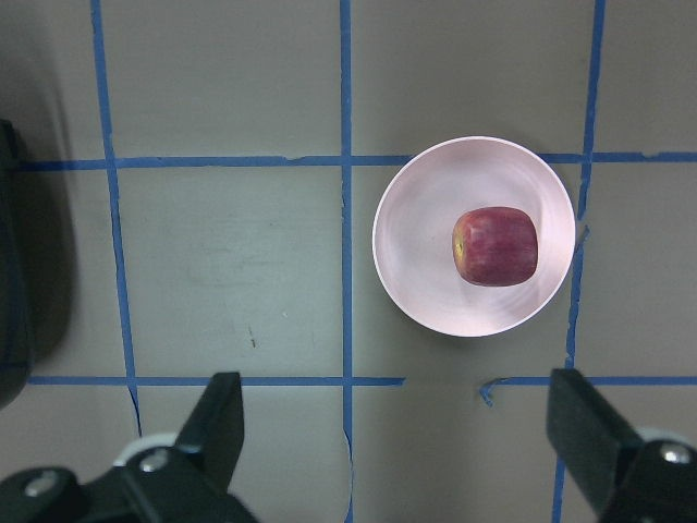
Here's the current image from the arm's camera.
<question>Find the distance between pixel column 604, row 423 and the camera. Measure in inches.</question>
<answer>I'd estimate 4.4 inches.</answer>
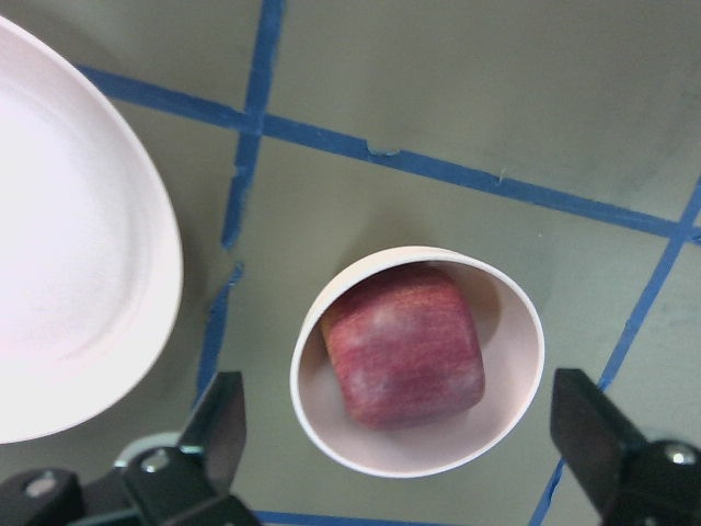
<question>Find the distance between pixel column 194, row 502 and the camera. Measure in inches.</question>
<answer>I'd estimate 3.3 inches.</answer>
